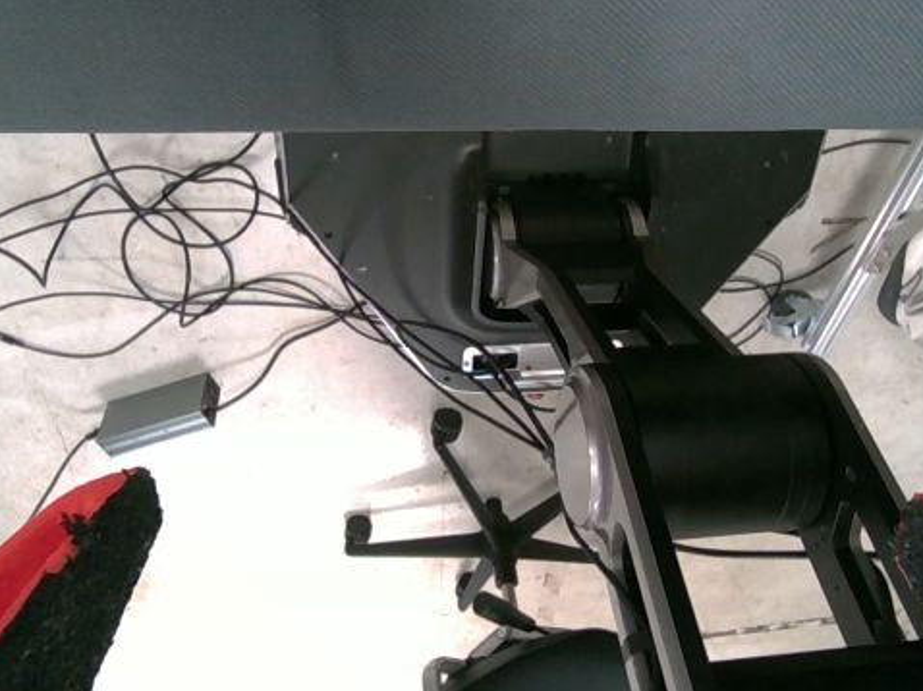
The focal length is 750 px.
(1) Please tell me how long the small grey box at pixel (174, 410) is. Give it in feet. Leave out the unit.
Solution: 0.7
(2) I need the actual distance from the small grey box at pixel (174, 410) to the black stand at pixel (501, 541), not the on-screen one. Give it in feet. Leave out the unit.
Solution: 2.3
